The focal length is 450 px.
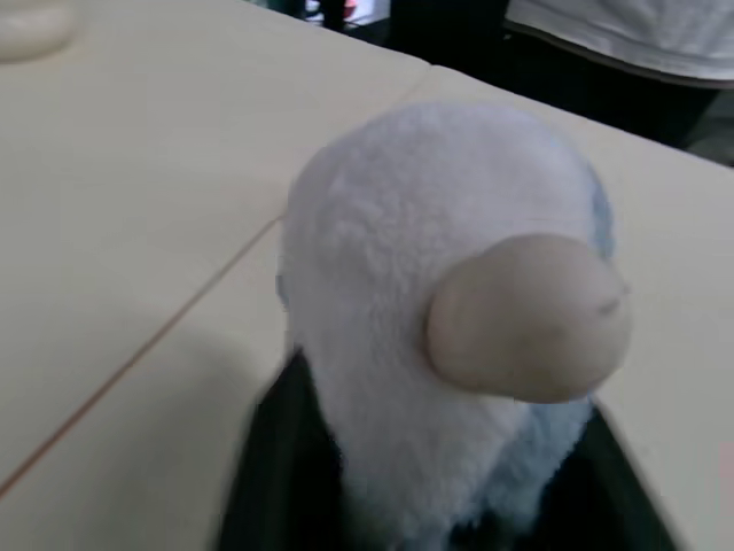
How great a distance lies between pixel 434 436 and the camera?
5.6 centimetres

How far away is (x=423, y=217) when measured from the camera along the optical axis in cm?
6.2

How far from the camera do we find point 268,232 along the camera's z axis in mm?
218

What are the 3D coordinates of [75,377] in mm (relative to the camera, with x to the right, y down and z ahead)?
(-97, 33, 151)

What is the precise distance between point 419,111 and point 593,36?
627 millimetres

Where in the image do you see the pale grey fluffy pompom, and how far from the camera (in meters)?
[373, 253], 0.062 meters

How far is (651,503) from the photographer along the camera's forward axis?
57 mm

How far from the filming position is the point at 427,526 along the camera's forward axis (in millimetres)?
56

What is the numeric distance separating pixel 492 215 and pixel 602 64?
0.657 metres

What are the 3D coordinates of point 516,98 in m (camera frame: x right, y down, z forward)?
(0.142, -0.169, 0.419)

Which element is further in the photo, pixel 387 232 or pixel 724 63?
pixel 724 63

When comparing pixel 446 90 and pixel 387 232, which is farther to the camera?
pixel 446 90

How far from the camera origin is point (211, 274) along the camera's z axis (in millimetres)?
193

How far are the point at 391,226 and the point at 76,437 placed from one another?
131mm

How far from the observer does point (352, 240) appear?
65 mm

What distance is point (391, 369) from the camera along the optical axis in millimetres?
58

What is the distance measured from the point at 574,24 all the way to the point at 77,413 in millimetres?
665
